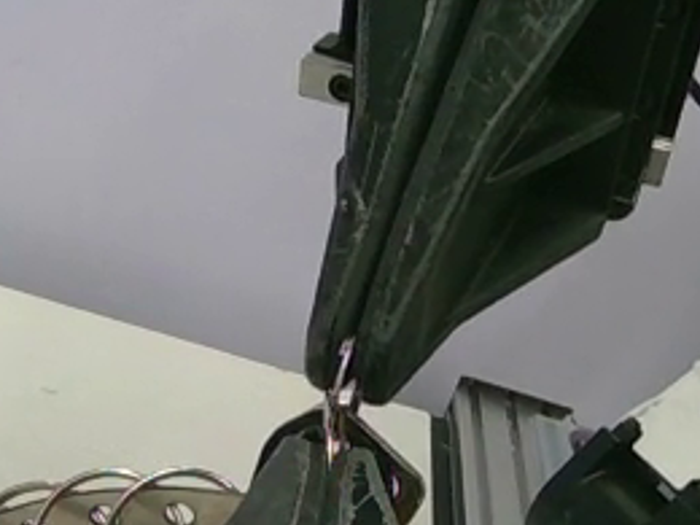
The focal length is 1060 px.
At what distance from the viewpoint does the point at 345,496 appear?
11.8 cm

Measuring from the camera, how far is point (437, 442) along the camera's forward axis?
745 mm

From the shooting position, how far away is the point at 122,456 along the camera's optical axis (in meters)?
0.62

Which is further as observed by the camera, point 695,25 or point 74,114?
point 74,114

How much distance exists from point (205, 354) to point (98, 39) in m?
0.23

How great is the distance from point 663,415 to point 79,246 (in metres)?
0.47

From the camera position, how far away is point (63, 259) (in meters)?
0.80

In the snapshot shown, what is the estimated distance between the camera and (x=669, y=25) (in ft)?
0.65

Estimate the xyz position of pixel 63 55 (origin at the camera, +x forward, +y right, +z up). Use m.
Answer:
(0.734, -0.195, 0.140)

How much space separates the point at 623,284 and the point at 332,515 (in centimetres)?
69.8

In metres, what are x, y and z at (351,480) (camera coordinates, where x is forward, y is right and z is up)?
(0.124, 0.000, -0.026)

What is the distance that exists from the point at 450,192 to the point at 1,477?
47.0 cm

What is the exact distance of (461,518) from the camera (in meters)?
0.67

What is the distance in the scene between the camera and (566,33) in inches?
6.54

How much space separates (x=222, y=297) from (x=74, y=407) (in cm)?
18.3

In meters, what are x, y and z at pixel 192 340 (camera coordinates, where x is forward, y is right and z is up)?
(0.818, -0.121, -0.061)

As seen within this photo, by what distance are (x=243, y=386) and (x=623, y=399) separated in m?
0.30

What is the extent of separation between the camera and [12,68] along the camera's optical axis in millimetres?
739

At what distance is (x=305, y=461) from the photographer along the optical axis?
13.2 cm
